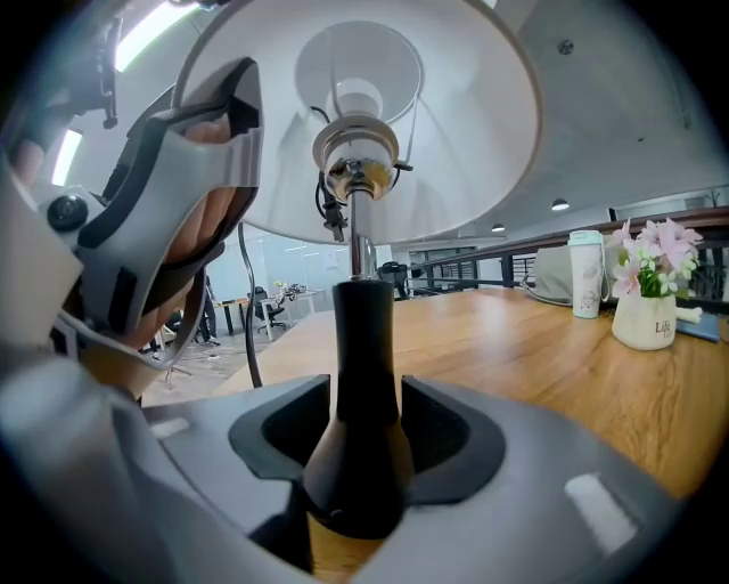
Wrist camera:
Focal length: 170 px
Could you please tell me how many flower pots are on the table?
There is one flower pot on the table.

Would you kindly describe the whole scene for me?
A gripper is positioned around the black stem of a table lamp with a white shade, and a second grey and black device with a hand in it is visible on the left. On the wooden table to the right are a pale bottle with a mint-coloured lid and a white pot of pink flowers. Behind them is a bright, office-like room with desks, black chairs and ceiling lights.

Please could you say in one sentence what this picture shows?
The picture is a wide-angle, close-up view of a gripper around the black stem of a lamp at a wooden table in an office-like room.

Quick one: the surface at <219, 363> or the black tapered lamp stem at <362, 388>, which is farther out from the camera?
the surface at <219, 363>

